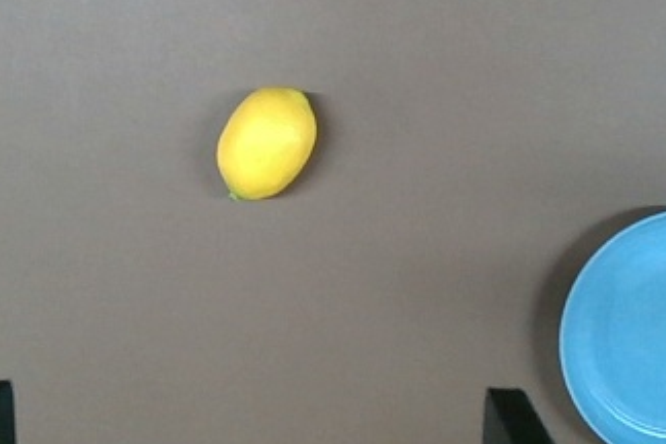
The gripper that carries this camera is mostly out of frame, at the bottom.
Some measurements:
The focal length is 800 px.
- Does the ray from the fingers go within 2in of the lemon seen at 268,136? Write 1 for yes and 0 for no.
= 1
